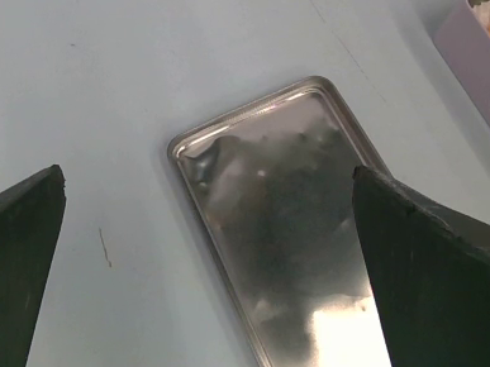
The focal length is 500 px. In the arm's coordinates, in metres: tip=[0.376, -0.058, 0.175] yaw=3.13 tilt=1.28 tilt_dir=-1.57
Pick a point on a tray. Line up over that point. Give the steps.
Tray: pixel (265, 170)
Going straight down, the gripper lands at: (223, 256)
Error right in the image: about 0.027 m
Error up in the image: about 0.052 m
Image right, in the arm's axes = (cos(yaw), sin(yaw)) = (cos(3.13), sin(3.13)) = (-1.000, 0.012)
Image up, in the arm's axes = (-sin(yaw), cos(yaw)) = (-0.012, -1.000)
Move = error right * image right + error up * image up = 0.027 * (-1.000, 0.012) + 0.052 * (-0.012, -1.000) = (-0.028, -0.052) m
Goal = tip + move = (0.376, -0.058) + (-0.028, -0.052) = (0.348, -0.110) m
Length of the move = sqrt((-0.028)^2 + (-0.052)^2) = 0.059 m
Lined up already (within 0.02 m)? 0.059 >= 0.02, so no
